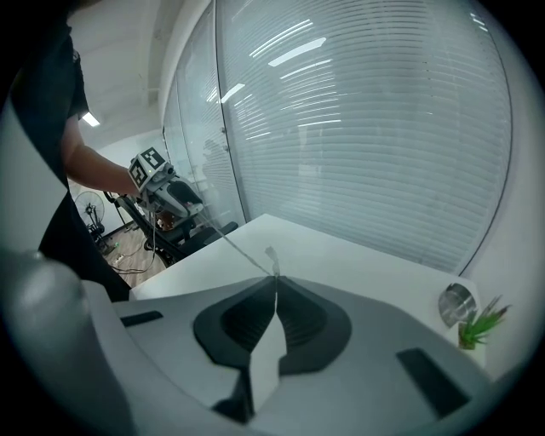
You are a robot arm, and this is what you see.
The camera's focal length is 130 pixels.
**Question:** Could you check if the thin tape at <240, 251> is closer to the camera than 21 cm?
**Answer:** Nope

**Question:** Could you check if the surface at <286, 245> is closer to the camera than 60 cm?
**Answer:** Yep

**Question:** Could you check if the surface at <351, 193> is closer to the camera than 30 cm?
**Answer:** Nope

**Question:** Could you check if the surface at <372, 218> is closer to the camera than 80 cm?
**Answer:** Yep

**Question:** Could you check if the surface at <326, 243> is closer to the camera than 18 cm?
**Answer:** Nope

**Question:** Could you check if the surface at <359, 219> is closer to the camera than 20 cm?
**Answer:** Nope

